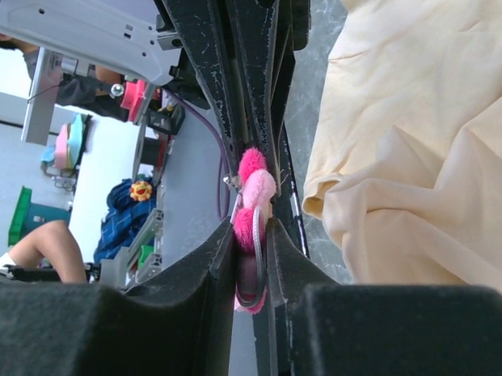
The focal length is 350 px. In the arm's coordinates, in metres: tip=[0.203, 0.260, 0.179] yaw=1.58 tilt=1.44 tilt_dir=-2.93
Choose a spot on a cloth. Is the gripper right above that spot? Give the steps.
Cloth: pixel (453, 185)
Going straight down, the gripper lands at: (373, 249)
Error right in the picture ≈ 0.022 m
Error up in the picture ≈ 0.042 m
Picture right, in the arm's axes = (cos(yaw), sin(yaw)) = (cos(1.58), sin(1.58)) = (-0.009, 1.000)
Picture up, in the arm's axes = (-sin(yaw), cos(yaw)) = (-1.000, -0.009)
Move = error right × picture right + error up × picture up = 0.022 × (-0.009, 1.000) + 0.042 × (-1.000, -0.009) = (-0.042, 0.022) m
New position = tip + move = (0.203, 0.260) + (-0.042, 0.022) = (0.161, 0.282) m
Length of the move = √((-0.042)² + 0.022²) = 0.047 m
Lined up (within 0.02 m)? 0.047 ≥ 0.02, so no
